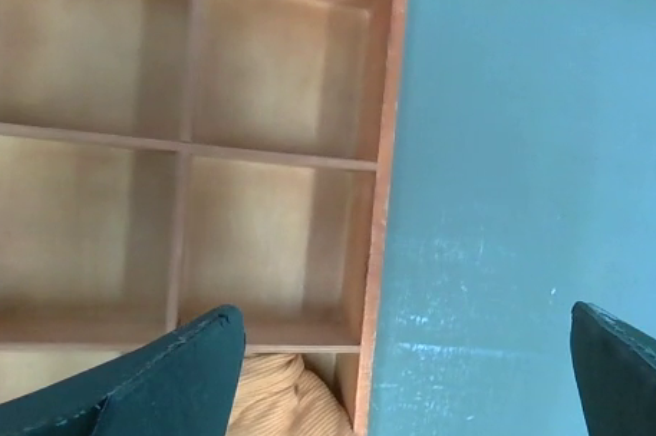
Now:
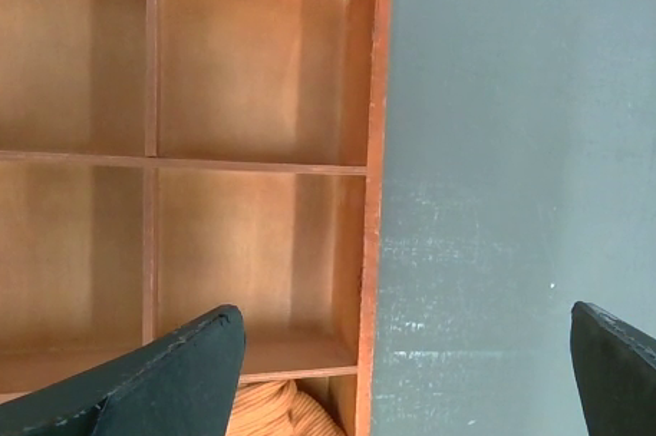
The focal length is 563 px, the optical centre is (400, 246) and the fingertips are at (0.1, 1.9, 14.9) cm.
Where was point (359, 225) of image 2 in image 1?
[368, 216]
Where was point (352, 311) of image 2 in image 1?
[358, 294]
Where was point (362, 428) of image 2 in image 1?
[362, 405]
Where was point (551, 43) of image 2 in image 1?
[560, 63]
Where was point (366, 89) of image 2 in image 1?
[380, 93]
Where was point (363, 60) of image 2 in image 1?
[379, 68]
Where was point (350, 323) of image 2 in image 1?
[356, 306]
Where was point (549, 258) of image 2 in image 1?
[551, 265]
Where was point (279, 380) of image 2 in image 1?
[288, 353]
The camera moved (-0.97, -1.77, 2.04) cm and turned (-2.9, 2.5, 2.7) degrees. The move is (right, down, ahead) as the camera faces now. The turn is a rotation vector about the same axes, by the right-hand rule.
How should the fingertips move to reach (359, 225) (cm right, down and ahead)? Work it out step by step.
Match in image 1: (368, 216)
Lens distortion: small
Without the rotation = (368, 216) rotated by (2.9, -2.5, -2.7) degrees = (341, 189)
Disparity in y = 189 - 225 = -36 px
Pixels from centre = 189 - 246 = -57 px
Depth = (focal length * move down - pixels from centre * move ahead) / disparity = (563 * (-1.77) - (-57) * 2.04) / (-36) = (-996.51 - (-116.28)) / (-36) = -880.23 / (-36) = 24.5 cm
Right of the camera = (x - centre x) * depth / focal length = (359 - 400) * 24.5 / 563 = -1.8 cm
Down from the camera = (y - centre y) * depth / focal length = (225 - 246) * 24.5 / 563 = -0.9 cm
Offset = (right, down, depth) - fingertips = (-1.8, -0.9, 24.5) - (0.1, 1.9, 14.9) = (-1.9, -2.8, 9.6) cm
Between the fingers? no
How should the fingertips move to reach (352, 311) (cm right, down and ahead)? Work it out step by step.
Match in image 1: (358, 294)
Lens distortion: small
Without the rotation = (358, 294) rotated by (2.9, -2.5, -2.7) degrees = (335, 268)
Disparity in y = 268 - 311 = -43 px
Pixels from centre = 268 - 246 = 22 px
Depth = (focal length * move down - pixels from centre * move ahead) / disparity = (563 * (-1.77) - 22 * 2.04) / (-43) = (-996.51 - 44.88) / (-43) = -1041.39 / (-43) = 24.2 cm
Right of the camera = (x - centre x) * depth / focal length = (352 - 400) * 24.2 / 563 = -2.1 cm
Down from the camera = (y - centre y) * depth / focal length = (311 - 246) * 24.2 / 563 = 2.8 cm
Offset = (right, down, depth) - fingertips = (-2.1, 2.8, 24.2) - (0.1, 1.9, 14.9) = (-2.2, 0.9, 9.3) cm
Between the fingers? no
